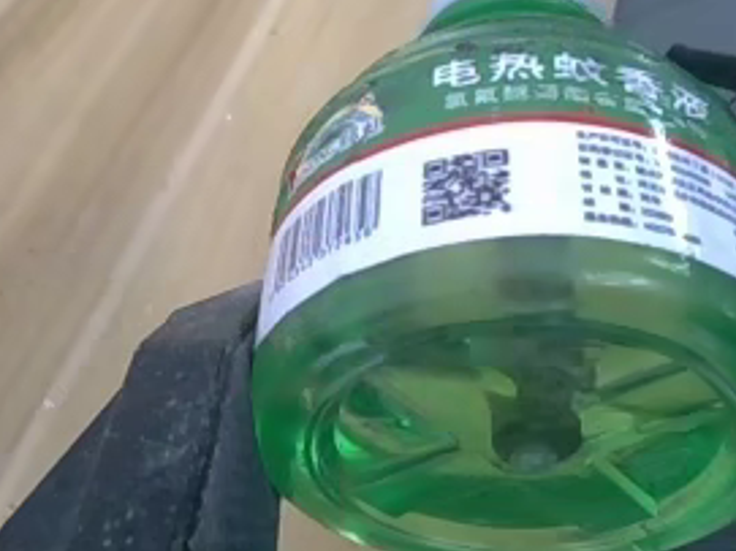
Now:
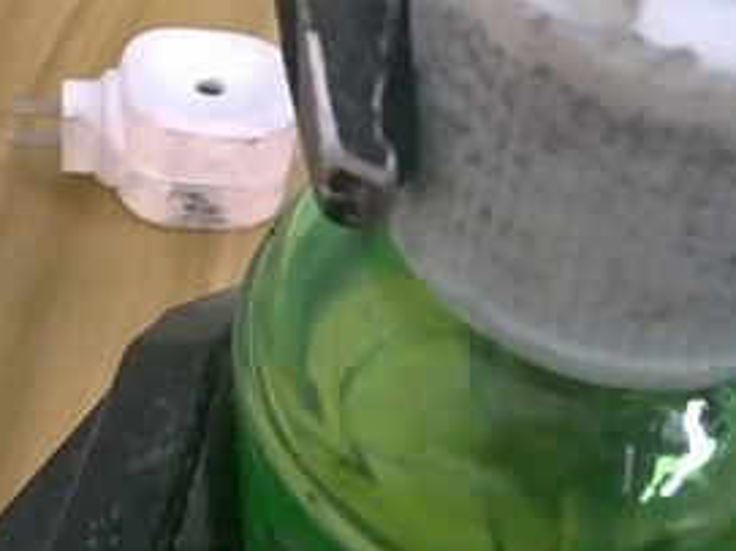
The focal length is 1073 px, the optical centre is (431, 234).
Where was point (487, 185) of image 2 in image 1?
out of view
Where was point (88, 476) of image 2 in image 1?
on the gripper
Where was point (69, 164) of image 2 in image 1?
out of view
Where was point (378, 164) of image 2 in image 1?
out of view
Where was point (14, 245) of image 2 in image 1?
out of view
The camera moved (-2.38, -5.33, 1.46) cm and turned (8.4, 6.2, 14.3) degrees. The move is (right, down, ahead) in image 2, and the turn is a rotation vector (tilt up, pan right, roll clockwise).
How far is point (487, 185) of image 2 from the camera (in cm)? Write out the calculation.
In image 1: out of view, so can't triangulate
Depth by eye ~ 5.0 cm
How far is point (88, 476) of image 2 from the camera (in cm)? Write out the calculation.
In image 1: it moves with the camera, so can't triangulate
Depth by eye ~ 6.5 cm
